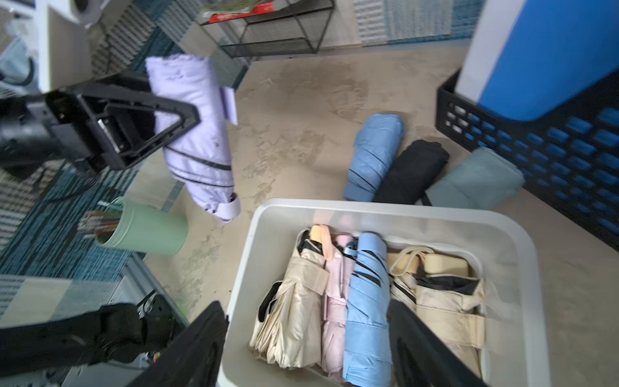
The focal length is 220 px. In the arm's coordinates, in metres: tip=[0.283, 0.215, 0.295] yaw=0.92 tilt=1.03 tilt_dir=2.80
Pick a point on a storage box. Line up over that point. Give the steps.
Storage box: pixel (474, 234)
Where the gripper would land: (380, 317)
Gap right in the image ≈ 0.106 m
Gap up in the image ≈ 0.071 m
Image right, in the arm's axes = (cos(yaw), sin(yaw)) = (cos(0.92), sin(0.92)) = (0.606, 0.796)
Image up, in the arm's axes = (-sin(yaw), cos(yaw)) = (-0.796, 0.606)
Move = gap right * image right + gap up * image up = 0.106 * (0.606, 0.796) + 0.071 * (-0.796, 0.606) = (0.008, 0.127) m
Goal = tip + move = (0.283, 0.215) + (0.008, 0.127) = (0.291, 0.342) m
Length of the move = sqrt(0.008^2 + 0.127^2) = 0.127 m
Lined up to begin with (within 0.02 m)? 0.127 >= 0.02, so no
